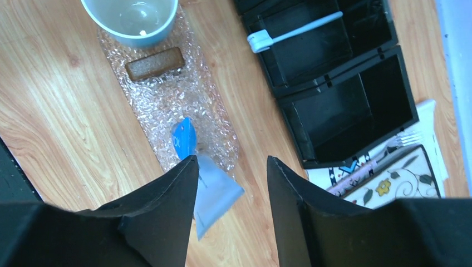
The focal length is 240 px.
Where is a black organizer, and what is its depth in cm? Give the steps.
Position in the image: (335, 69)
Edge pixels: (271, 91), (397, 38)
Apparent size = sqrt((397 - 271)^2 + (91 - 38)^2) = 137 px
Real size ≈ 18.3 cm
Depth = focal length * real size / apparent size = 240 * 18.3 / 137 = 32.1 cm
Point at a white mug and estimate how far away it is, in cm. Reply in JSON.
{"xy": [136, 20], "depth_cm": 30.2}
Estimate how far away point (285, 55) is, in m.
0.367
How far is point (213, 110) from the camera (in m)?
0.352
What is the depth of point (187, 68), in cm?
26.8
